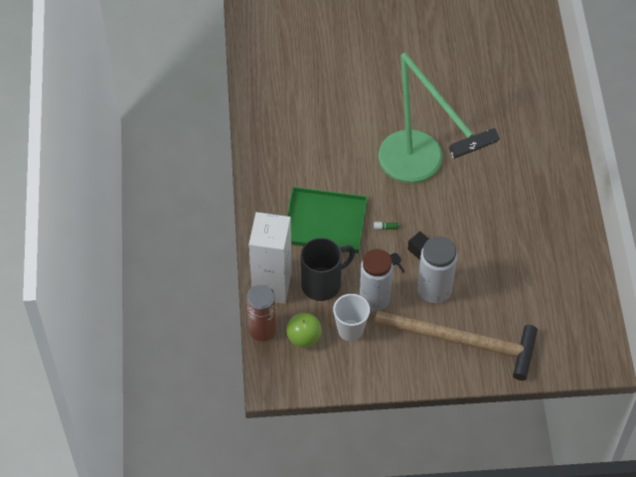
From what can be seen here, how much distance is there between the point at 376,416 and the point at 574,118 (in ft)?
3.369

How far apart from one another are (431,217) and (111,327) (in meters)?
0.986

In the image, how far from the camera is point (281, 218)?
2895 millimetres

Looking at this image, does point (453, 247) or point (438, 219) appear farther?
point (438, 219)

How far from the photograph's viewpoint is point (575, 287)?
304.9cm

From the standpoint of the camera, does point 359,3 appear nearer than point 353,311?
No

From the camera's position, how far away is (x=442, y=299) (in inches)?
118.74

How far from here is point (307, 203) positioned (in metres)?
3.152

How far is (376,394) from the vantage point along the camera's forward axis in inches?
115.03

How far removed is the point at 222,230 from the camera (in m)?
4.206

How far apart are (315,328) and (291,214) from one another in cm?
30.3

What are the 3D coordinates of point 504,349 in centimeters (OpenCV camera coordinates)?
(35.7, 21.2, 295.0)

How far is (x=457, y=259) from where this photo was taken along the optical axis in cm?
308.4

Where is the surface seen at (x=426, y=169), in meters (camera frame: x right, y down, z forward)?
(0.225, -0.143, 3.180)

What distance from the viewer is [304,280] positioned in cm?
299.8

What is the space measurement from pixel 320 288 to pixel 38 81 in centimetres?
67.9

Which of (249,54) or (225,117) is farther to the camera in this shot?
(225,117)
